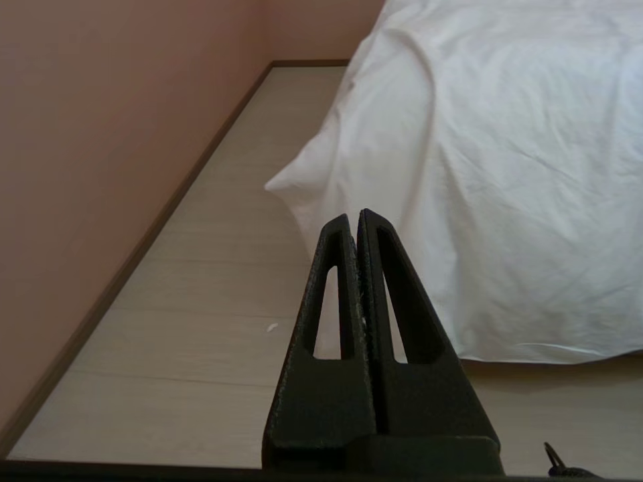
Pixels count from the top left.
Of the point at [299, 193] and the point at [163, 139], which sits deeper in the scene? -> the point at [163, 139]
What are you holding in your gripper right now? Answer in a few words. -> Nothing, the gripper is empty.
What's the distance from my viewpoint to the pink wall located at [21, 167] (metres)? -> 0.837 m
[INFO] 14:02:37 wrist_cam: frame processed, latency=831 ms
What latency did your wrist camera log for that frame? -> The logged latency was 831 ms.
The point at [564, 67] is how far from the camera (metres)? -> 0.612 m
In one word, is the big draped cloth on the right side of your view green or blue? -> White
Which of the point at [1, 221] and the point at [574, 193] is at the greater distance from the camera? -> the point at [1, 221]
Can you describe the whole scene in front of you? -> A pinkish wall with brown trim along its base runs down the left, next to a pale floor. A large white cloth hangs in folds over something on the right. My black gripper fingers point into the view from the bottom, and a small dark object sits at the lower right edge.
